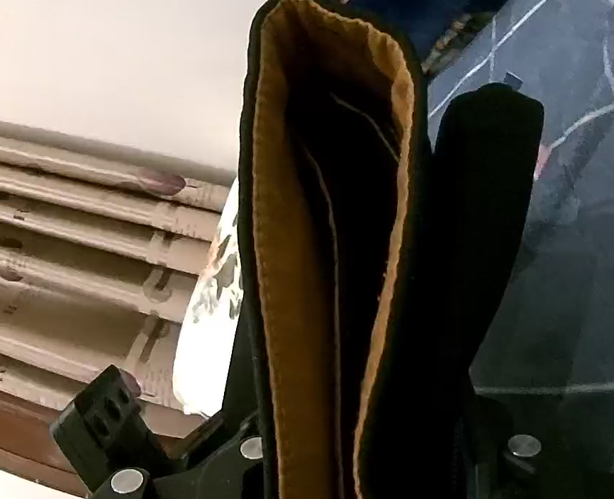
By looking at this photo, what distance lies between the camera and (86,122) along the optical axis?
1.03 m

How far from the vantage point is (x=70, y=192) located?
1039 millimetres

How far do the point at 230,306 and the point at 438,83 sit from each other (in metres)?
0.55

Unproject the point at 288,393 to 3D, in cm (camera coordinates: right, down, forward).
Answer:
(-0.4, 2.5, 7.4)

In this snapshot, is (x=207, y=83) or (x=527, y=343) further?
(x=207, y=83)

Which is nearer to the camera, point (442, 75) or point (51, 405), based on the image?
point (442, 75)

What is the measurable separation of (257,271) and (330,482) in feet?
0.14

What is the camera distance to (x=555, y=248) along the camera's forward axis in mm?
181

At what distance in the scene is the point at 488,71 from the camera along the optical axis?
278mm

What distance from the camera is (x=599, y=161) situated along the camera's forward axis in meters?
0.16

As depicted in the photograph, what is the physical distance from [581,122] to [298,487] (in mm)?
199

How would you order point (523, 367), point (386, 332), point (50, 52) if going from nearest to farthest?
point (386, 332)
point (523, 367)
point (50, 52)

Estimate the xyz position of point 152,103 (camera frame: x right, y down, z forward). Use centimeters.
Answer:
(-35.5, -32.0, 90.0)

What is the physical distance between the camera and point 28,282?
3.377 feet

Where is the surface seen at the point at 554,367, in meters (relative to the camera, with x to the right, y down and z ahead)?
(0.107, 0.053, 0.164)

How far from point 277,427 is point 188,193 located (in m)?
1.11

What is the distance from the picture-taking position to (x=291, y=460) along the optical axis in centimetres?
7.0

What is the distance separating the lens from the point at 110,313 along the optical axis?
109.9 centimetres

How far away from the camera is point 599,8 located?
0.536 ft

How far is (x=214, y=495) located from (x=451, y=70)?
0.37 metres

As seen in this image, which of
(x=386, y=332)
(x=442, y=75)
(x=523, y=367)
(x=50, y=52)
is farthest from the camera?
(x=50, y=52)

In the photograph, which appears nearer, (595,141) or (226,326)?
(595,141)

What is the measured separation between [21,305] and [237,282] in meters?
0.72
